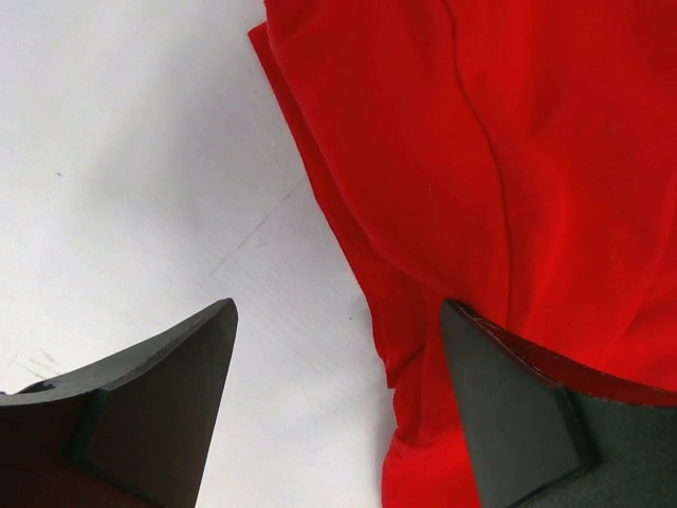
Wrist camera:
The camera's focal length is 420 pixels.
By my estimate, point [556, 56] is 12.2 centimetres from the camera.
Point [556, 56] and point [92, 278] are 21.2 centimetres apart.
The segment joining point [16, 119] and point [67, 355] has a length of 13.0 centimetres.
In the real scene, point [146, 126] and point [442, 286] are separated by 12.7 centimetres, point to point.
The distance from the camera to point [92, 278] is 19.9 centimetres.
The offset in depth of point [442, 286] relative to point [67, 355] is -7.9 centimetres.
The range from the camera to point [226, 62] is 14.1 centimetres.
